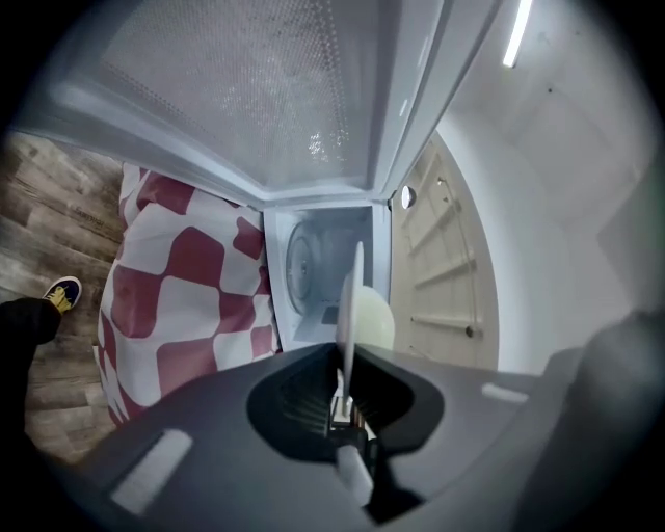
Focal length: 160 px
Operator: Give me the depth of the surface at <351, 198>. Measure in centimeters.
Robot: 24.4
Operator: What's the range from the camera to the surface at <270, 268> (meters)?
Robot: 0.308
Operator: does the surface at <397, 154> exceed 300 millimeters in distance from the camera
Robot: Nope.
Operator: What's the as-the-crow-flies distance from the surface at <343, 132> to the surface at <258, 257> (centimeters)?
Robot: 26.6
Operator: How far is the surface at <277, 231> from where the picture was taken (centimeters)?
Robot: 29.8
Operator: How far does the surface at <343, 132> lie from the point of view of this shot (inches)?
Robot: 4.2
